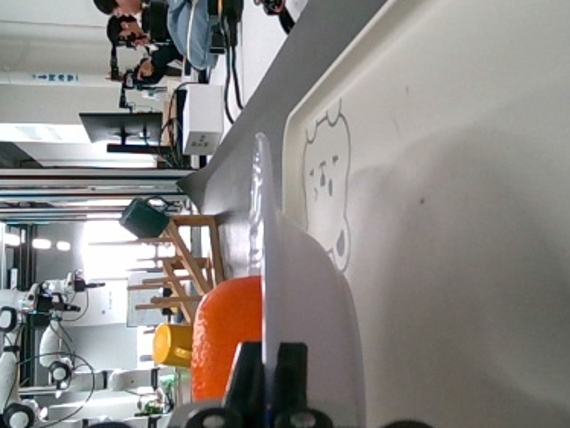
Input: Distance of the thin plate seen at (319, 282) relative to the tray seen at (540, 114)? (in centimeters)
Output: About 8.4 cm
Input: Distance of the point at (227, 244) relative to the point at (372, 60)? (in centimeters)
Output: About 65.9 cm
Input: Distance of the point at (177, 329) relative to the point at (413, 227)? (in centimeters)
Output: About 79.3 cm
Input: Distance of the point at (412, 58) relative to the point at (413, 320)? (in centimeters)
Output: About 10.4 cm
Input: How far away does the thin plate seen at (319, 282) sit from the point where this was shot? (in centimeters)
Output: About 19.2 cm
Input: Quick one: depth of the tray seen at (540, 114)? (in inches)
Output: About 6.0 in
